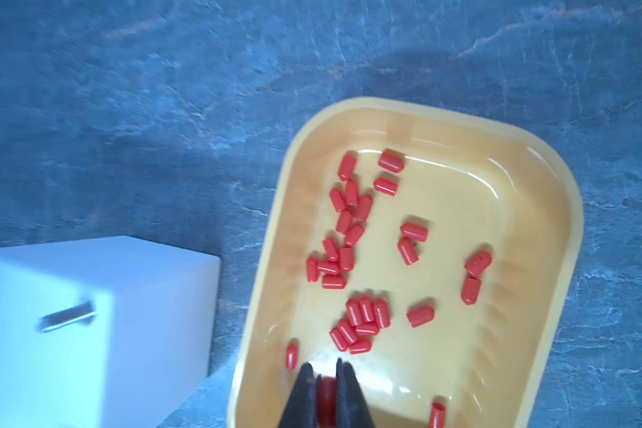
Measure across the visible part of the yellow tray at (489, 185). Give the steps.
Actual size ~ 16.6 cm
Edges: (257, 274), (552, 339)
Size in pixels = sqrt((552 - 257)**2 + (339 - 274)**2) = 302 px
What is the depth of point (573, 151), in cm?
20.4
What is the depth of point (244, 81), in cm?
25.6
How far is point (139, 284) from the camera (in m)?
0.177
